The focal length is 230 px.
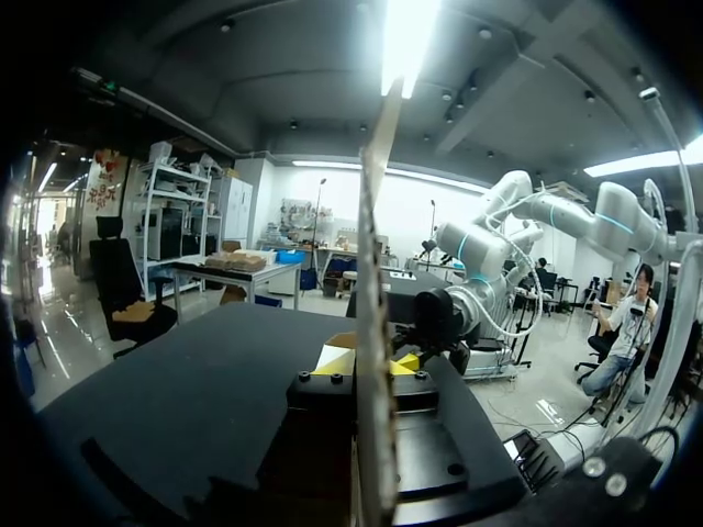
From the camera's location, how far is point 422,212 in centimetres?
474.5

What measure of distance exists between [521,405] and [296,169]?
5.455 m

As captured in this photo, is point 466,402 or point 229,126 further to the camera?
point 229,126

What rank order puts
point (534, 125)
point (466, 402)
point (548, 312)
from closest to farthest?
point (466, 402) → point (534, 125) → point (548, 312)

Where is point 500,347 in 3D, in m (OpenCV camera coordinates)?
(1.097, 0.604, 1.525)

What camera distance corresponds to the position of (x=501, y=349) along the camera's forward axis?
149.9cm

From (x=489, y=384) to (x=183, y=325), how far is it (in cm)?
206.5

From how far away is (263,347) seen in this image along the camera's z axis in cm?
47.5

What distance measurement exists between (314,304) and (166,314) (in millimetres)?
2279

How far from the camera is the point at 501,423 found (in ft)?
3.581

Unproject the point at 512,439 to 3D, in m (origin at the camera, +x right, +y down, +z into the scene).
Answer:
(0.831, 0.932, 0.810)

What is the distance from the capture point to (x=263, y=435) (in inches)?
9.10

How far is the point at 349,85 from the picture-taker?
2555mm

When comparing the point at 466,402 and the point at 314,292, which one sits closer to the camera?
the point at 466,402

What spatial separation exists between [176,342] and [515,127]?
4.466m

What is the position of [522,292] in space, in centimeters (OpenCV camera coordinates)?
(138.9, 18.4, 164.9)

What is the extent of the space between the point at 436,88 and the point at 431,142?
1748 mm

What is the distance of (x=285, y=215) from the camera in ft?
15.452

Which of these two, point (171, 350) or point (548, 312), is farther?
point (548, 312)

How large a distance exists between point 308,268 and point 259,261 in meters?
2.944

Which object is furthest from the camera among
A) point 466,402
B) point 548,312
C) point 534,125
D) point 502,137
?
point 548,312

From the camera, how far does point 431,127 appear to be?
3560 mm

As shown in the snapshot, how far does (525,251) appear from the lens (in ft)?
4.427
